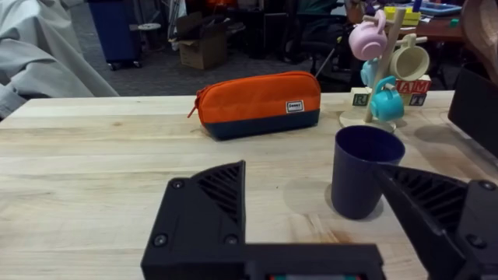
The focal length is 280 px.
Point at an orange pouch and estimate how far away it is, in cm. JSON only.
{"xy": [268, 103], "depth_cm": 50.6}
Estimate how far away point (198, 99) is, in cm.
50.0
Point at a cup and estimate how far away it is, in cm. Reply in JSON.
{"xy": [369, 146], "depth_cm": 36.3}
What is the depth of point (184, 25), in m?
3.315
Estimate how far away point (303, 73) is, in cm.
51.8
